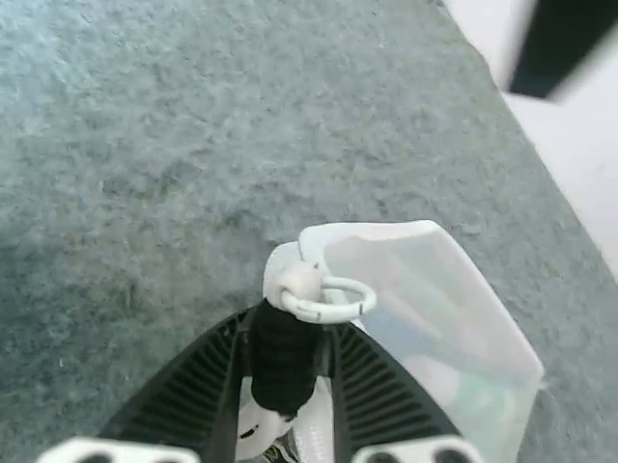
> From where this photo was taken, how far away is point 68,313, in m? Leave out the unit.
0.192
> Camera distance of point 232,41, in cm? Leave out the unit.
31.8
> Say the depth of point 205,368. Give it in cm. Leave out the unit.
10.0
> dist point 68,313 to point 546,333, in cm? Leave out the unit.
31.6
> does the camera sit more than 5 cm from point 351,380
Yes.
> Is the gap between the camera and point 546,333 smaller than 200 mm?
No.
